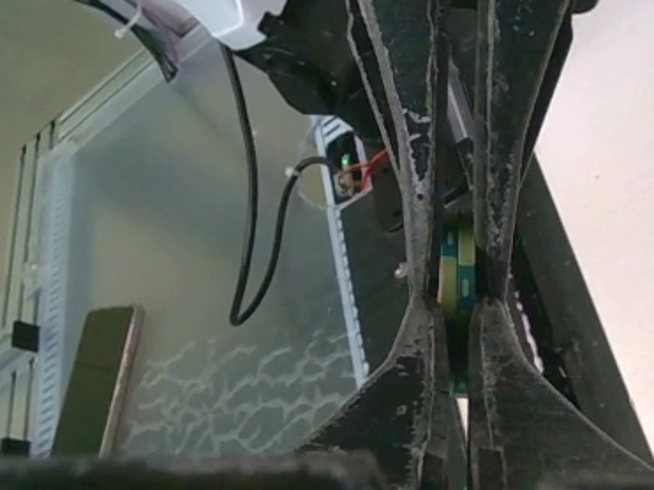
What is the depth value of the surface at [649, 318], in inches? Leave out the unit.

15.4

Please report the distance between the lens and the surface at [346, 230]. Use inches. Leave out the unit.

22.6

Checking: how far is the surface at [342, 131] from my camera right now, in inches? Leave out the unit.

24.4

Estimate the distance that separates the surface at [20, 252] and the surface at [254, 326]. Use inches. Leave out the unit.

17.4

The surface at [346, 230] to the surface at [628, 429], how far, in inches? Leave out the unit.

10.3

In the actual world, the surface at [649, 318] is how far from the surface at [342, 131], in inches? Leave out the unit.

12.2

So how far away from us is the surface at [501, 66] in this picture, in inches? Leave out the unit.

5.1

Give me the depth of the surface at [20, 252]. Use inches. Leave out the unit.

36.9

